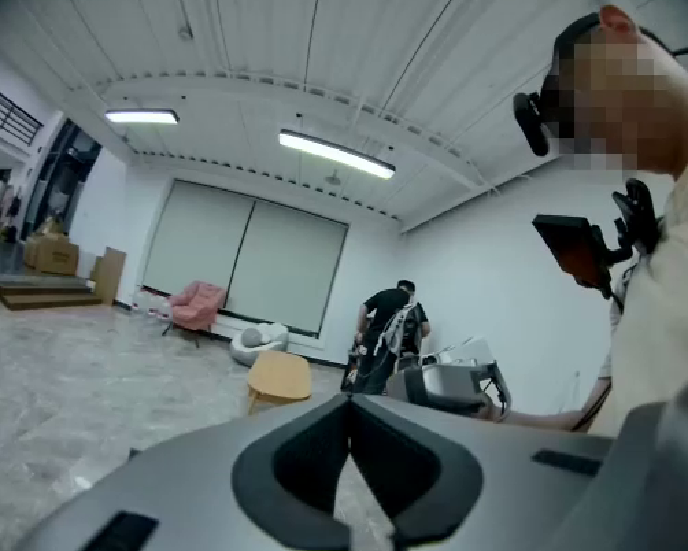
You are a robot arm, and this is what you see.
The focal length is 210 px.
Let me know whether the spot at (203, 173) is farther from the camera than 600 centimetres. no
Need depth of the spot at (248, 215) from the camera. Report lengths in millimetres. 3310 millimetres
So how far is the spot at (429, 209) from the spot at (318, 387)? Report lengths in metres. 2.856 metres
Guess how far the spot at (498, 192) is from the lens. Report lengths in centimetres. 171.7 centimetres
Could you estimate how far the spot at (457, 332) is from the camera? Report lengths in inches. 72.3 inches
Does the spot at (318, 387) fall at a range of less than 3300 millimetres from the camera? yes
